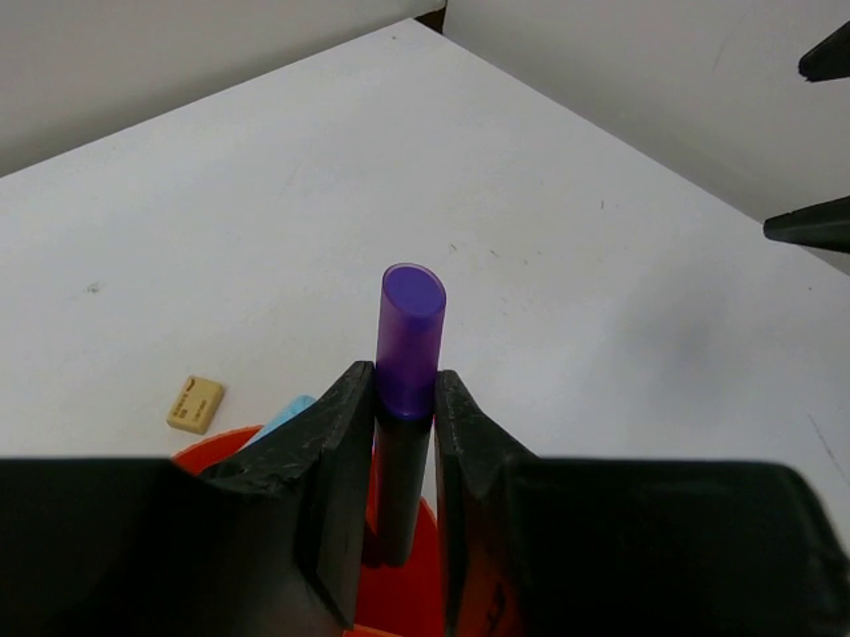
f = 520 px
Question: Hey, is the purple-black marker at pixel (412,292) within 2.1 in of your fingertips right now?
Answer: Yep.

